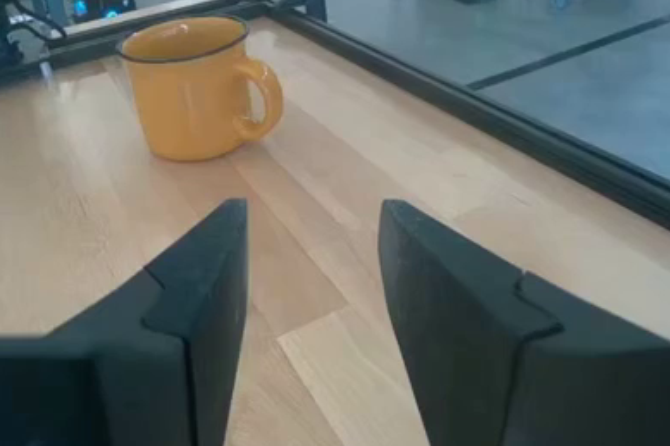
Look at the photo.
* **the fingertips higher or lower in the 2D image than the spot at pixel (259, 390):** higher
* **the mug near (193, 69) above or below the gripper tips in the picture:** above
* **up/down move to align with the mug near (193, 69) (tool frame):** 4.0 cm down
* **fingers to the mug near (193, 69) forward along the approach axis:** 32.0 cm
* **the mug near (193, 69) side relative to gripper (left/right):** left
